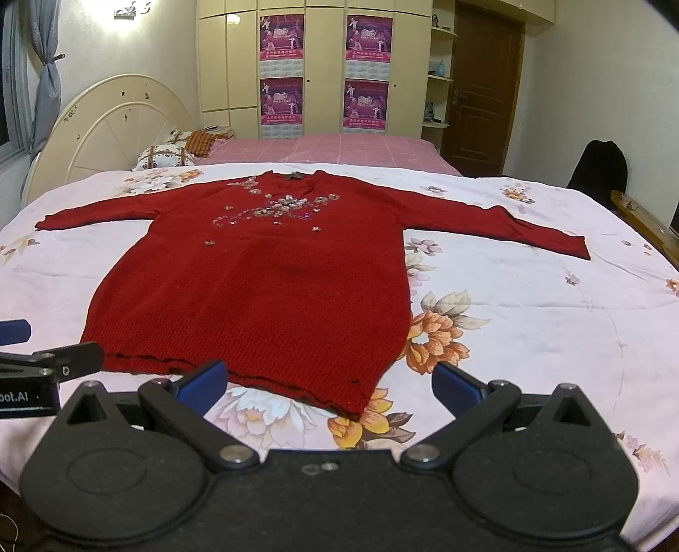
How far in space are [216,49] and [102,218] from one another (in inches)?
99.47

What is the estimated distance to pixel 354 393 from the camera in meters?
0.27

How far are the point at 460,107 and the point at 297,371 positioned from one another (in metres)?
3.45

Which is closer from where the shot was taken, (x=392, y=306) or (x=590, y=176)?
(x=392, y=306)

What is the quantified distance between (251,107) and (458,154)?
2.23 m

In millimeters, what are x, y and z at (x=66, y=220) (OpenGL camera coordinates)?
(-619, 167, -524)

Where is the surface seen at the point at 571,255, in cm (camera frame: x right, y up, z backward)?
(47.0, 7.3, -48.9)

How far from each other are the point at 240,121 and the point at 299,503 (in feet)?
10.00

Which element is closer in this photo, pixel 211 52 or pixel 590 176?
pixel 590 176

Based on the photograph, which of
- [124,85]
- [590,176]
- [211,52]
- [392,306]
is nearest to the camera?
[392,306]

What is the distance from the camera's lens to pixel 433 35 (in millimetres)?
2188

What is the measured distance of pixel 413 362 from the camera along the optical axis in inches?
12.34

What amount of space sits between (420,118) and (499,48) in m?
1.37

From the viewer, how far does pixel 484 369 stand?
0.30 meters

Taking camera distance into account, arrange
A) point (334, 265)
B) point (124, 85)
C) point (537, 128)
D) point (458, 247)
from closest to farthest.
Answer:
point (334, 265) → point (458, 247) → point (124, 85) → point (537, 128)

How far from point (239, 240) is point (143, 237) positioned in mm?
182

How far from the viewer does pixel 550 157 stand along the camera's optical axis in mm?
2315

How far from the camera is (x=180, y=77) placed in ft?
6.20

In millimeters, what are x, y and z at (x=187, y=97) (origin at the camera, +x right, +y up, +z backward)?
(-1233, 1641, -2091)

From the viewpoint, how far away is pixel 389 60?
2145 mm

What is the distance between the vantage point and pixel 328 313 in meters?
0.35

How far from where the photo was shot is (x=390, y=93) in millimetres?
2350

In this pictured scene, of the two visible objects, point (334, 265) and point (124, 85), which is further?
point (124, 85)
